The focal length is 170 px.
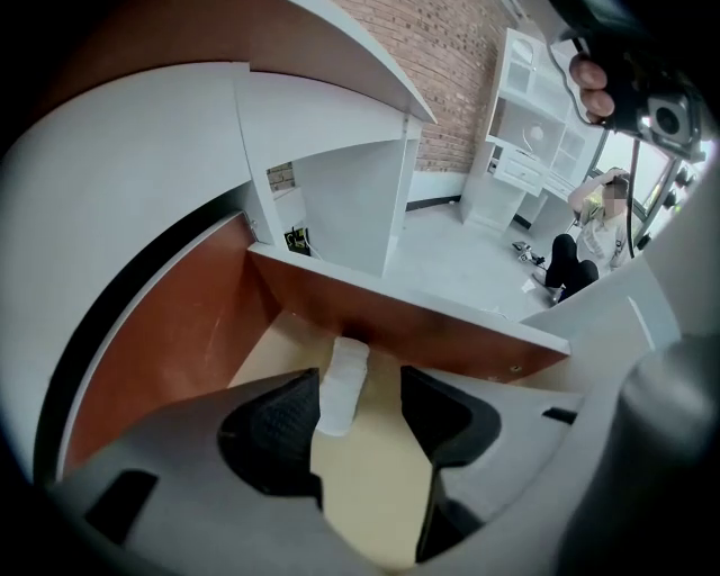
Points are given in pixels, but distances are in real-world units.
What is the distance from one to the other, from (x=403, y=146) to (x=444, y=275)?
2.507 ft

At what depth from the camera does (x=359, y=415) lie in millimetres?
139

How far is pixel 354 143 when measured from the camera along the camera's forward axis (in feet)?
0.679

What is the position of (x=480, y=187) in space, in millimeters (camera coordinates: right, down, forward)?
(1020, -857, 1161)

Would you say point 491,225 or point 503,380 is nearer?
point 503,380

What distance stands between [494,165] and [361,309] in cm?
158.5

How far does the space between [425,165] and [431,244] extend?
790mm

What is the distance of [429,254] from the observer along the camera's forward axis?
1104 millimetres

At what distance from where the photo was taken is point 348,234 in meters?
0.779

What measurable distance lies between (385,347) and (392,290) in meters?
0.084

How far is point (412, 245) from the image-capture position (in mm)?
1162

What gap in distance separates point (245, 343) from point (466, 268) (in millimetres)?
1221

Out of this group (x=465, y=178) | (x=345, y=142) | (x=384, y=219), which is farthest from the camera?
(x=465, y=178)

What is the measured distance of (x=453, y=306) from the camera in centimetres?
10.1

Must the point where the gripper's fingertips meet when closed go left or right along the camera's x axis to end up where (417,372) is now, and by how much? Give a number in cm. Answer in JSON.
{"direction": "right", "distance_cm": 2.3}

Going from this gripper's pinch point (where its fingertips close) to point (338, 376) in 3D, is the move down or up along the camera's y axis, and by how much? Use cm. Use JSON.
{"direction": "down", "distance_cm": 2.8}

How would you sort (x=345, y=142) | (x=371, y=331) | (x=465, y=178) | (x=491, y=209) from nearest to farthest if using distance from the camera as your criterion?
(x=371, y=331)
(x=345, y=142)
(x=491, y=209)
(x=465, y=178)

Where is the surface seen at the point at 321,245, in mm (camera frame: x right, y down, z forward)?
(-219, -223, 890)

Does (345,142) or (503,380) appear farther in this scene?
(345,142)

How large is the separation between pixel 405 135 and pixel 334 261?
0.682 meters

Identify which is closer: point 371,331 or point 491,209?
point 371,331

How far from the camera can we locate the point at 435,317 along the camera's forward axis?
0.103m

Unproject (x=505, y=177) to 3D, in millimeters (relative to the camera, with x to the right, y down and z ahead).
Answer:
(1002, -768, 850)

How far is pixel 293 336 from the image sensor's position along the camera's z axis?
0.189 metres

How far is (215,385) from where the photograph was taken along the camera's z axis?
0.128m

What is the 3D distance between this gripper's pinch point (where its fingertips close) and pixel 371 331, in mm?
44

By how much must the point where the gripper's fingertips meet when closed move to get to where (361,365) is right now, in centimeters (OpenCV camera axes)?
(-0.8, 2.1, 4.3)
